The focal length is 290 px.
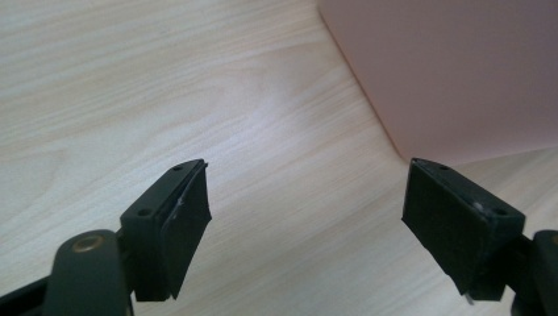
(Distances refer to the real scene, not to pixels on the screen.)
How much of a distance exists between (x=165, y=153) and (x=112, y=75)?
0.056 meters

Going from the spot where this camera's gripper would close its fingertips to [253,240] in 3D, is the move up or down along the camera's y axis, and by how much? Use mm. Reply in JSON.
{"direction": "down", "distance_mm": 41}

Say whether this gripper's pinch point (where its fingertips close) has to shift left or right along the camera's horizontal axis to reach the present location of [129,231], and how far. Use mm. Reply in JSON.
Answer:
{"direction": "left", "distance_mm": 44}

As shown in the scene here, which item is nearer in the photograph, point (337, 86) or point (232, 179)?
point (232, 179)

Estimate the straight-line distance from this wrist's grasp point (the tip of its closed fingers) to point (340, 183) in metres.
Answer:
0.078

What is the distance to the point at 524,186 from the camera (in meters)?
0.208

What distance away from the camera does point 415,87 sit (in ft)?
0.521

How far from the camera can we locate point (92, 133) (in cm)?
16.2

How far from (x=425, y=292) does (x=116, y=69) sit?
238 millimetres

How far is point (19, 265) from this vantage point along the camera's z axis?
14.6cm

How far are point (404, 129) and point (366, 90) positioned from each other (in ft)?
0.120

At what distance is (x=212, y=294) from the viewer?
0.161 m

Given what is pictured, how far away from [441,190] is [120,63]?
0.180 m

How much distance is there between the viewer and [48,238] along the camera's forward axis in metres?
0.150

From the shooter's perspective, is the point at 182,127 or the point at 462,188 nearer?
the point at 462,188

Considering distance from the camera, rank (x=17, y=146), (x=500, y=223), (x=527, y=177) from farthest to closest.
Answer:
(x=527, y=177), (x=17, y=146), (x=500, y=223)

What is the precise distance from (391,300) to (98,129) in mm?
204

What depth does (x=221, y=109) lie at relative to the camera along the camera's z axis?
178 mm

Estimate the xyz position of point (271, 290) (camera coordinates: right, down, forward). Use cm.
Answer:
(-0.4, 7.7, 16.7)

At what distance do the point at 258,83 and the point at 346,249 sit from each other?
0.392 feet

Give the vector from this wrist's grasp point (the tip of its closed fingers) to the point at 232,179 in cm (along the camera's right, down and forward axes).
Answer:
(-3.8, 0.5, 5.9)

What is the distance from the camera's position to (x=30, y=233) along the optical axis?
149 millimetres

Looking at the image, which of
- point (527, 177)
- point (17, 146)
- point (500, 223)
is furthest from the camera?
point (527, 177)

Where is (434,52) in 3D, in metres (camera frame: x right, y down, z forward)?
(0.077, -0.052, 0.140)

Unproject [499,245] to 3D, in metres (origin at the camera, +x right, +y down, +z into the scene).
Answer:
(0.051, 0.020, 0.066)

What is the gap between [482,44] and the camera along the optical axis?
4.74 inches
